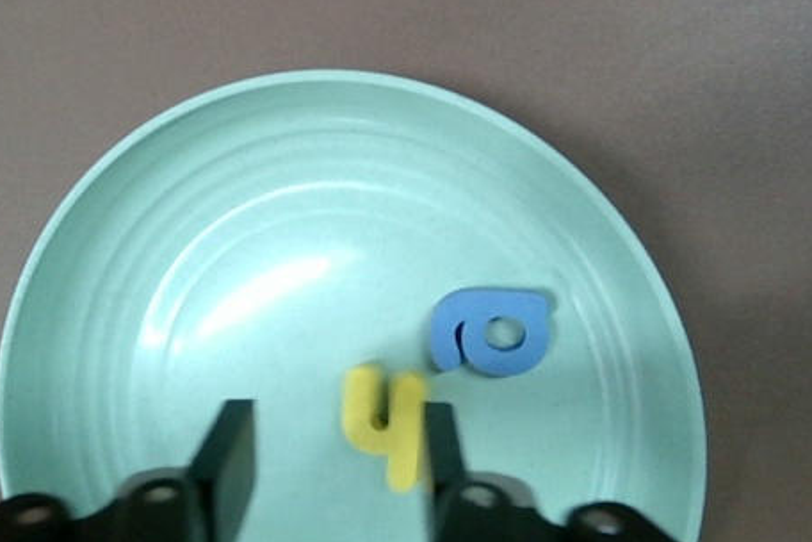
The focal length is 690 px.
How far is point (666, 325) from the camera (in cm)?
17.2
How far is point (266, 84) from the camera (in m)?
0.189
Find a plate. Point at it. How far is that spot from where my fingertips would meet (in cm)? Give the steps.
Where the fingertips would meet: pixel (336, 461), depth ≈ 16.4 cm
Plate: pixel (273, 238), depth ≈ 21.4 cm
Ahead = object depth − fingertip depth = 21.4 − 16.4 = 5.0 cm
Right of the fingertips ≈ -2.2 cm
Down from the fingertips ≈ -5.1 cm
Total distance = √(ahead² + right² + down²) = √(5.0² + (-2.2)² + (-5.1)²) = 7.5 cm
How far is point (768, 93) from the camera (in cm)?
19.2
